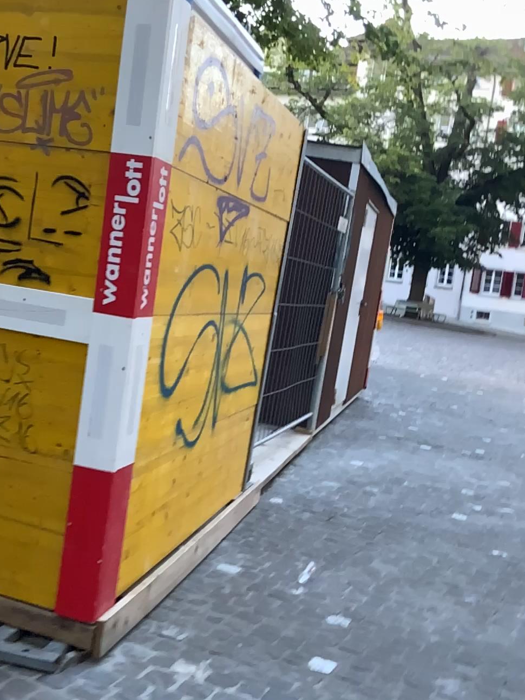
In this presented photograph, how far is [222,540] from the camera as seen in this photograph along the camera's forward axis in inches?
167

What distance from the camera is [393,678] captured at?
3115 mm

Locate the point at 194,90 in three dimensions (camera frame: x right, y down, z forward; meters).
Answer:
(-0.24, -0.90, 3.02)

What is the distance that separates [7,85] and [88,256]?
659 millimetres

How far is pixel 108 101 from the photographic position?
272cm

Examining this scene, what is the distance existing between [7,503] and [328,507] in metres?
2.39

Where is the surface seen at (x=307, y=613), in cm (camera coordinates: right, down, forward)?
(19, 109, 354)

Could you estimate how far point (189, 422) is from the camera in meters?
3.61

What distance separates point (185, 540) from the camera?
3.82 m

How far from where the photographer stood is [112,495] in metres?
2.87

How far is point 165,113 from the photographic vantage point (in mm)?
2713

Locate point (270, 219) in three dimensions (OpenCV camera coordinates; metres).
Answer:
(0.04, -0.65, 4.31)

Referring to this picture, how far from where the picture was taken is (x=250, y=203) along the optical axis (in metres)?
3.94

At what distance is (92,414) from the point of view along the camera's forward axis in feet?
9.18

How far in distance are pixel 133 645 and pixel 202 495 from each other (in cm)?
106
